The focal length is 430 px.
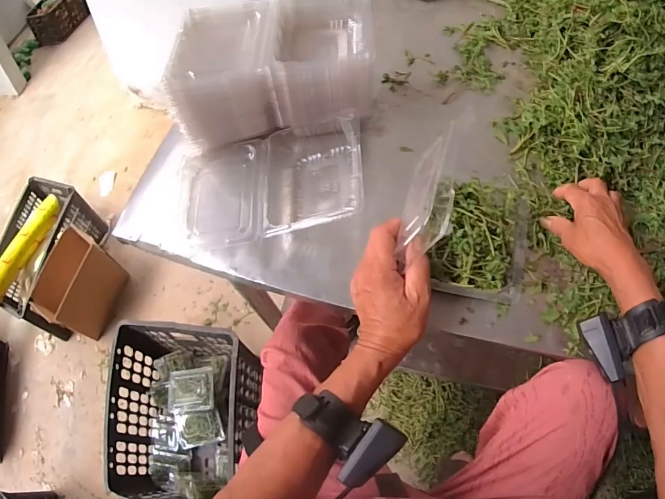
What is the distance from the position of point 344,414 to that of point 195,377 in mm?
822

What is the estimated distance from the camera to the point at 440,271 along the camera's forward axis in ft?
1.32

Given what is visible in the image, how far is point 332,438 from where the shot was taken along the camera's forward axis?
0.35 m

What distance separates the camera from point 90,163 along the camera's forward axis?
168.7 centimetres

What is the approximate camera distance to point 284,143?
52.0 centimetres

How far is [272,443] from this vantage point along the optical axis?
0.34 m

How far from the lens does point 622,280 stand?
0.33 m

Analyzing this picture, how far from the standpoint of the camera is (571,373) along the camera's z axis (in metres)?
0.37

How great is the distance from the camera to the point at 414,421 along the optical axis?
1.08 m

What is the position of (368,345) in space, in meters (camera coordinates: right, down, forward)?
(0.031, 0.087, 0.382)

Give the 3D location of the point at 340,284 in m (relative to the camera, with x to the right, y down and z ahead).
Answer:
(0.009, 0.036, 0.453)

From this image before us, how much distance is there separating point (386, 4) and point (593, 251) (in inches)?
22.04

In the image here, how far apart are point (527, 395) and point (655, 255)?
24.6 cm

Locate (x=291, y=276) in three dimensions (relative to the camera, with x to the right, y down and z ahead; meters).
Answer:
(-0.045, 0.028, 0.454)

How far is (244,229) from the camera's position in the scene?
1.533 ft
